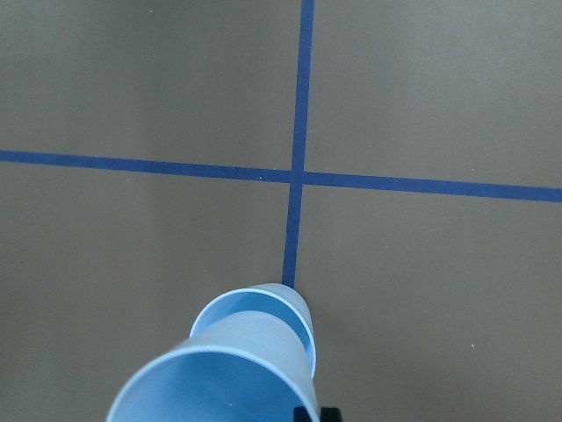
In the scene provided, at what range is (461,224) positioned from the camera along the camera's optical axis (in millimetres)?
298

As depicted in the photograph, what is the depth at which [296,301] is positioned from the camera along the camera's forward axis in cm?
29.0

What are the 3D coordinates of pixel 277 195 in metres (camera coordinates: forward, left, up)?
(0.319, 0.003, 0.011)

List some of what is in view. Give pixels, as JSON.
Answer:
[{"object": "held cup", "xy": [220, 387]}]

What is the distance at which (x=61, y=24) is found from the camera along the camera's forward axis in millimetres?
351

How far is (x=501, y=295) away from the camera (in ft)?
0.96

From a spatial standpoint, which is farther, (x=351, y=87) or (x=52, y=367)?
(x=52, y=367)

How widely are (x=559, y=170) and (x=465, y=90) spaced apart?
0.287ft

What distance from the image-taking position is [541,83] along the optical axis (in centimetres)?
29.0

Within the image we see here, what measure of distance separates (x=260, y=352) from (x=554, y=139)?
266mm

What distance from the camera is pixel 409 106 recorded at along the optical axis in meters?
0.30

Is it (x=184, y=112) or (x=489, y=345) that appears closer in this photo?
(x=489, y=345)

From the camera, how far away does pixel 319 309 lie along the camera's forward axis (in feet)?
1.03

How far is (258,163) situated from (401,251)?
13.0 cm

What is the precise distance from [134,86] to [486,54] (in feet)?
0.91

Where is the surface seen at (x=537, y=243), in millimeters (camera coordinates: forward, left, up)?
(290, -184, -25)

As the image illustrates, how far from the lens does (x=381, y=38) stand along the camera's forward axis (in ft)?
1.01
